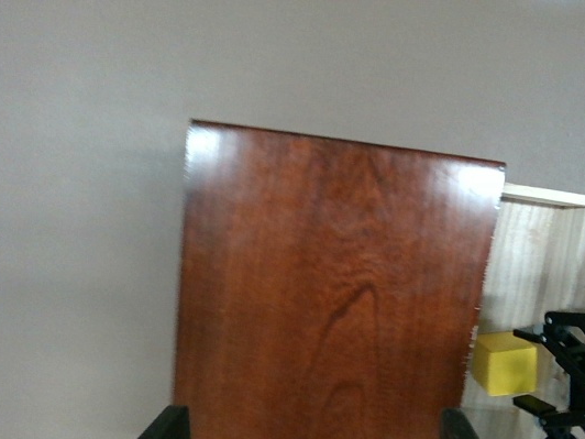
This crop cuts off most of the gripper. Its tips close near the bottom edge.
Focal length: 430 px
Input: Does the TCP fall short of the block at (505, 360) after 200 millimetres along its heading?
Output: Yes.
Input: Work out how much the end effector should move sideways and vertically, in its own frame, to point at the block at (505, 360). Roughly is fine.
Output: Right by 17 centimetres, down by 5 centimetres.
